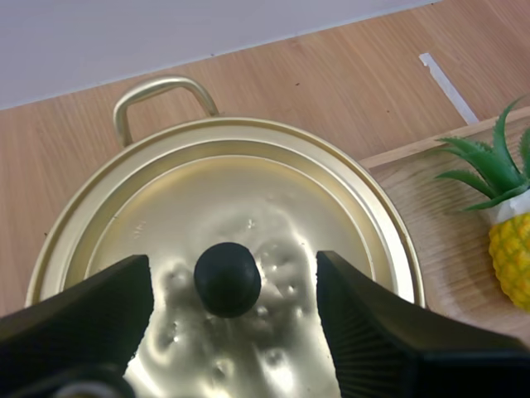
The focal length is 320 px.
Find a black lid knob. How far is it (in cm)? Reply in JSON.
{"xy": [227, 279], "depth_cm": 11.7}
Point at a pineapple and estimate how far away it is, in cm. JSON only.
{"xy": [508, 249], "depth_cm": 18.5}
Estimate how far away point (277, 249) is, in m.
0.15
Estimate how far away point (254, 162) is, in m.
0.17
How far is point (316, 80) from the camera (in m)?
0.28
